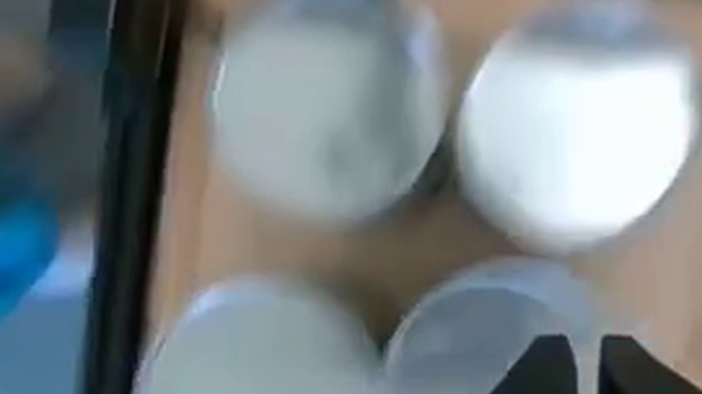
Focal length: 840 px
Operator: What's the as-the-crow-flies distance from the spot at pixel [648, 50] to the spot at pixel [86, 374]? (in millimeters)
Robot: approx. 281 mm
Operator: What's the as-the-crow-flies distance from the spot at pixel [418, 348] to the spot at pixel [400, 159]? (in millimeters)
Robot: approx. 54 mm
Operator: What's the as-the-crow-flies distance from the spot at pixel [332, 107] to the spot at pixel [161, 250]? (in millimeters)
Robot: approx. 167 mm
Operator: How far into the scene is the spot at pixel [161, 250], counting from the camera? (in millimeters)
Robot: approx. 384 mm
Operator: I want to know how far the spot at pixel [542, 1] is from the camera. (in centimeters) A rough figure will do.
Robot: approx. 37 cm
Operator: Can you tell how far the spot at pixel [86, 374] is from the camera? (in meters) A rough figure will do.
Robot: approx. 0.39 m
